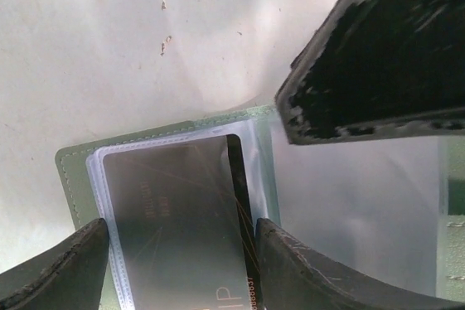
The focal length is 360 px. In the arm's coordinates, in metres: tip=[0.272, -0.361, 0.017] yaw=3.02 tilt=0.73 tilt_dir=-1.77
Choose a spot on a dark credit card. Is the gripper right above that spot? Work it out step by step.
Dark credit card: pixel (176, 259)
Spot straight below the gripper: (181, 227)
Gap right in the picture ≈ -0.003 m
Gap up in the picture ≈ -0.011 m
Picture right, in the arm's axes = (cos(yaw), sin(yaw)) = (cos(3.02), sin(3.02)) = (-0.993, 0.121)
Picture up, in the arm's axes = (-sin(yaw), cos(yaw)) = (-0.121, -0.993)
Move = gap right * picture right + gap up * picture up = -0.003 * (-0.993, 0.121) + (-0.011) * (-0.121, -0.993) = (0.004, 0.011) m
New position = tip + move = (0.272, -0.361) + (0.004, 0.011) = (0.276, -0.350) m
Distance to move = sqrt(0.004^2 + 0.011^2) = 0.012 m
Lined up (within 0.02 m)? 0.012 < 0.02, so yes
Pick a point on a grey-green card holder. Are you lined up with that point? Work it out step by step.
Grey-green card holder: pixel (74, 174)
Spot straight below the gripper: (181, 227)
Gap right in the picture ≈ -0.044 m
Gap up in the picture ≈ 0.023 m
Picture right, in the arm's axes = (cos(yaw), sin(yaw)) = (cos(3.02), sin(3.02)) = (-0.993, 0.121)
Picture up, in the arm's axes = (-sin(yaw), cos(yaw)) = (-0.121, -0.993)
Move = gap right * picture right + gap up * picture up = -0.044 * (-0.993, 0.121) + 0.023 * (-0.121, -0.993) = (0.041, -0.028) m
New position = tip + move = (0.272, -0.361) + (0.041, -0.028) = (0.313, -0.389) m
Distance to move = sqrt(0.041^2 + (-0.028)^2) = 0.050 m
Lined up (within 0.02 m)? 0.050 >= 0.02, so no
